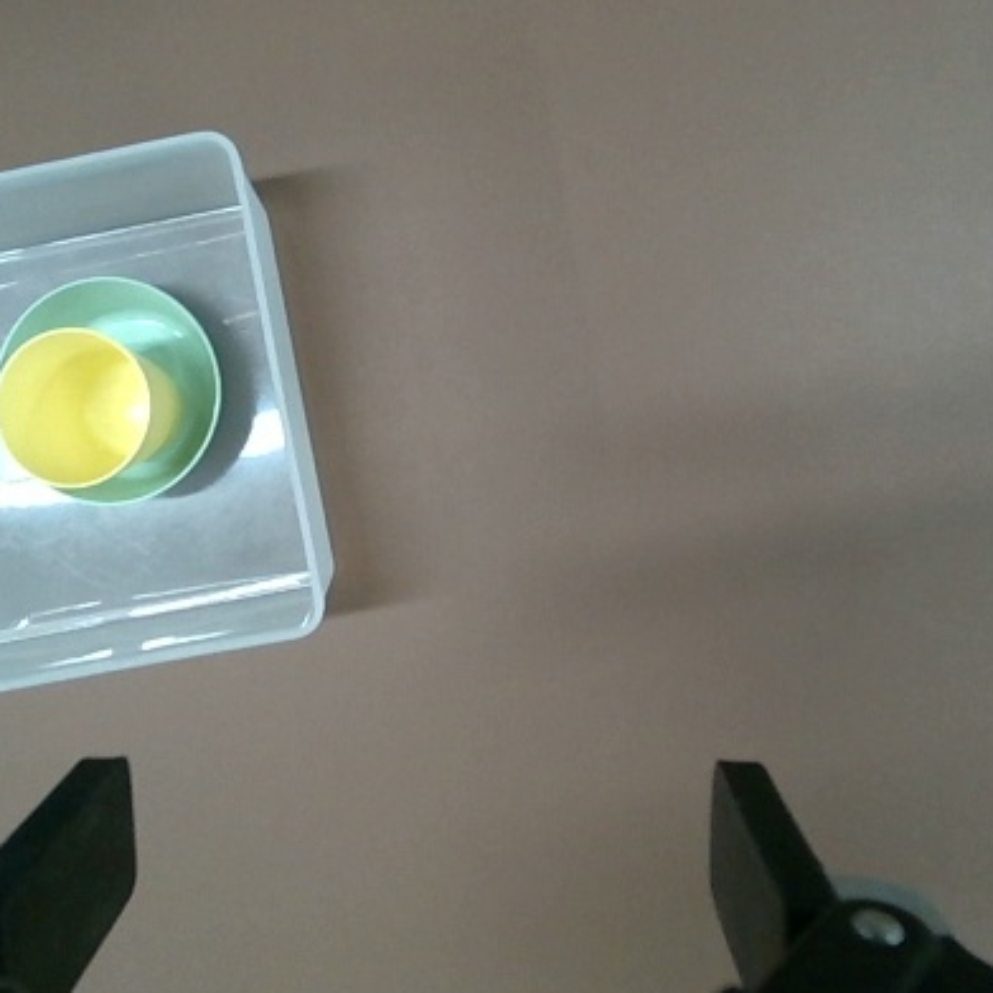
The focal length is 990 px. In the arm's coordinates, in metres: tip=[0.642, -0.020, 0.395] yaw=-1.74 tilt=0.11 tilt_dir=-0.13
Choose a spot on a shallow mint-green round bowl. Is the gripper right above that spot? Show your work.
Shallow mint-green round bowl: pixel (130, 311)
Spot straight below the gripper: (473, 573)
Gap right in the image ≈ -0.188 m
Gap up in the image ≈ 0.151 m
Image right, in the arm's axes = (cos(yaw), sin(yaw)) = (cos(-1.74), sin(-1.74)) = (-0.168, -0.986)
Image up, in the arm's axes = (-sin(yaw), cos(yaw)) = (0.986, -0.168)
Move = gap right × image right + gap up × image up = -0.188 × (-0.168, -0.986) + 0.151 × (0.986, -0.168) = (0.180, 0.160) m
Target = tip + move = (0.642, -0.020) + (0.180, 0.160) = (0.822, 0.140) m
Length of the move = √(0.180² + 0.160²) = 0.241 m
Lined up (within 0.02 m)? 0.241 ≥ 0.02, so no
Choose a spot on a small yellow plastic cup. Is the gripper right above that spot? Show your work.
Small yellow plastic cup: pixel (85, 410)
Spot straight below the gripper: (473, 573)
Gap right in the image ≈ -0.213 m
Gap up in the image ≈ 0.096 m
Image right, in the arm's axes = (cos(yaw), sin(yaw)) = (cos(-1.74), sin(-1.74)) = (-0.168, -0.986)
Image up, in the arm's axes = (-sin(yaw), cos(yaw)) = (0.986, -0.168)
Move = gap right × image right + gap up × image up = -0.213 × (-0.168, -0.986) + 0.096 × (0.986, -0.168) = (0.130, 0.194) m
Target = tip + move = (0.642, -0.020) + (0.130, 0.194) = (0.772, 0.174) m
Length of the move = √(0.130² + 0.194²) = 0.234 m
Lined up (within 0.02 m)? 0.234 ≥ 0.02, so no
